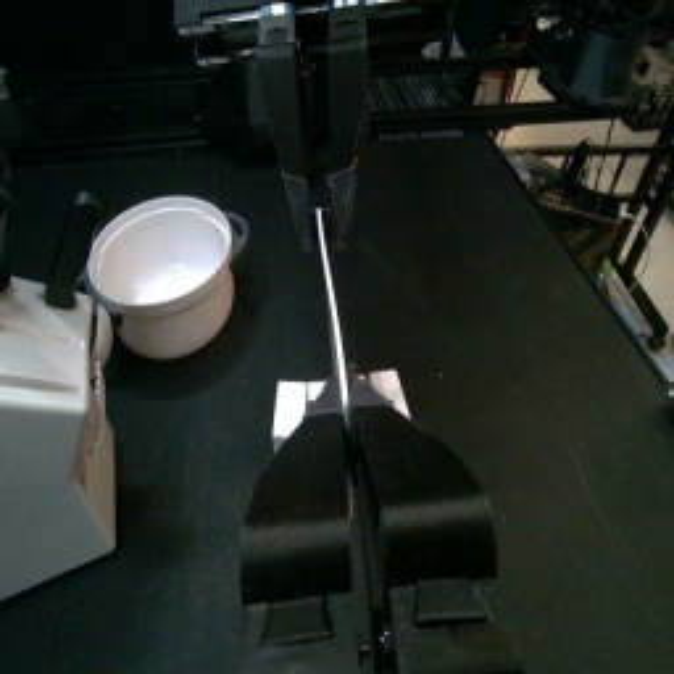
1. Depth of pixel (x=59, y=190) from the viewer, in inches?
19.2
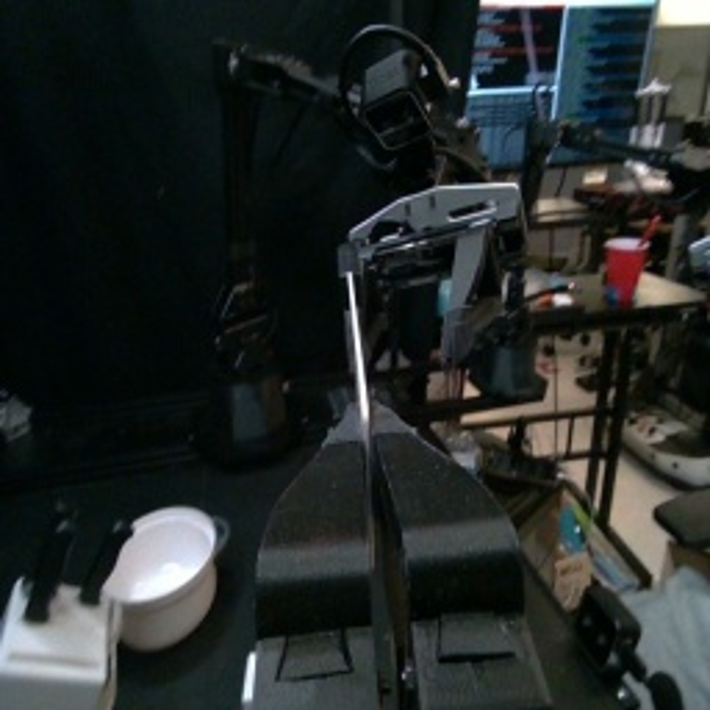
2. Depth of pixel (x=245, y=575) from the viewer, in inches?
19.2
